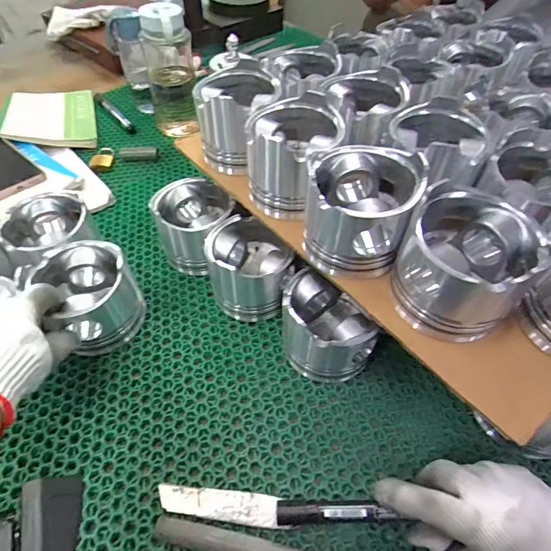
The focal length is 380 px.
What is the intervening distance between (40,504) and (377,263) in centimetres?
28.7

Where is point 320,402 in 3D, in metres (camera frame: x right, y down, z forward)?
(0.043, 0.122, 0.365)

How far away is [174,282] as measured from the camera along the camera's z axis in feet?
1.485

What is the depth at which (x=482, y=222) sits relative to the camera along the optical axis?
29.9 cm

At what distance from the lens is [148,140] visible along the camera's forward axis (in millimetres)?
631

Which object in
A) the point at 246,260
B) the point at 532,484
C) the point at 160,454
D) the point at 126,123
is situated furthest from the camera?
the point at 126,123

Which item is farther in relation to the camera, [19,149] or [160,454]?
[19,149]

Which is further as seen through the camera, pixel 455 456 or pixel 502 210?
pixel 455 456

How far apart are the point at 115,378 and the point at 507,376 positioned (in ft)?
1.152

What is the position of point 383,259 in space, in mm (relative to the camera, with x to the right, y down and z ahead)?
(95, -14, 333)

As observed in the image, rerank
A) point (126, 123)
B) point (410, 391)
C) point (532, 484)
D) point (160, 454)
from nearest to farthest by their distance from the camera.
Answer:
point (532, 484), point (160, 454), point (410, 391), point (126, 123)

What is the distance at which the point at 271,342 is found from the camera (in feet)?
1.327

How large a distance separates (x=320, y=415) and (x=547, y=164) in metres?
0.301

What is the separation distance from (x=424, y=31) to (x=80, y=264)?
51.4cm

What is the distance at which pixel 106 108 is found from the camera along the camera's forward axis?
26.44 inches

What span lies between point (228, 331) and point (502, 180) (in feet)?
0.964

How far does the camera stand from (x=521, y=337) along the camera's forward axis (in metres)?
0.305

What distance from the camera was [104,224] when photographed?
0.509m

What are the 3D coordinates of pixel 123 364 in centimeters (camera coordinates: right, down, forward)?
(-15.4, 9.0, 38.5)

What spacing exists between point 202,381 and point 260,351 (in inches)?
2.60

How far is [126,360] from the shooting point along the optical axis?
0.389 meters

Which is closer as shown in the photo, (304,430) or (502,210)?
(502,210)

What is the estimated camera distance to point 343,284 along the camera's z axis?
0.331 meters
